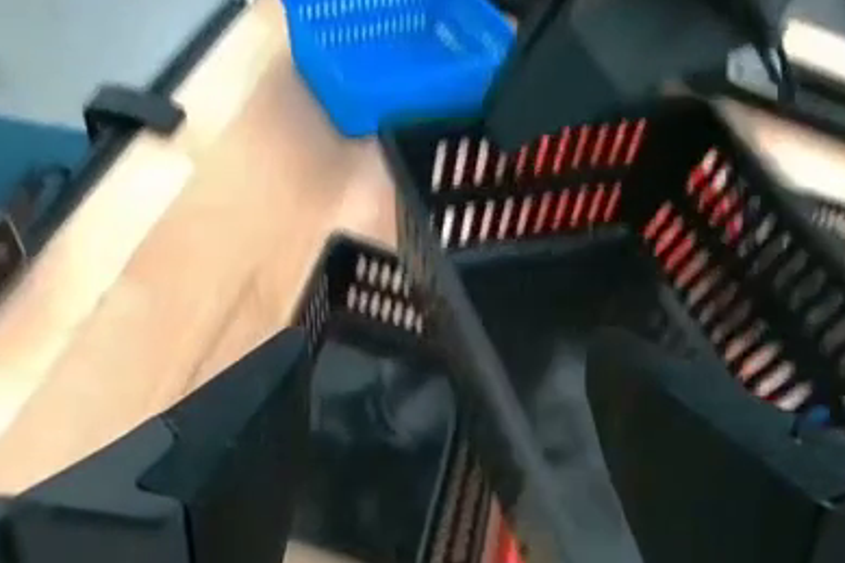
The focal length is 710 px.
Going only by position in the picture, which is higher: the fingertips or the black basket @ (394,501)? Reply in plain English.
The fingertips are higher in the picture.

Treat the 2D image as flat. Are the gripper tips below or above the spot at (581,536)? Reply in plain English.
The gripper tips appear above the spot at (581,536) in the 2D image.

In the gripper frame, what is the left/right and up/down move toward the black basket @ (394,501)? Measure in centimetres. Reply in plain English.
About 0.5cm left and 18.4cm down.

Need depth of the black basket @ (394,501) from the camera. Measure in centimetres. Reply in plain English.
It's about 33.8cm away.

